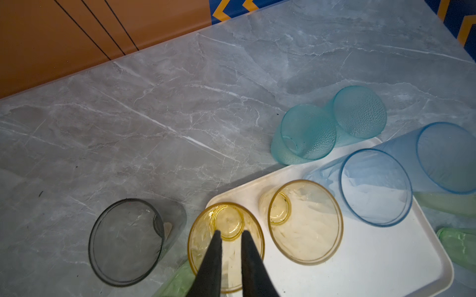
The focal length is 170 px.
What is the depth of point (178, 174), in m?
0.34
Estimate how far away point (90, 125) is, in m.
0.36
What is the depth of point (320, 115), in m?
0.25
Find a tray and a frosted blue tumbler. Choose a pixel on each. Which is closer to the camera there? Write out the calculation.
Tray: pixel (392, 261), depth ~ 29.9 cm
Frosted blue tumbler: pixel (379, 176), depth ~ 22.2 cm
Compare the depths: 22.2 < 29.9
Answer: frosted blue tumbler
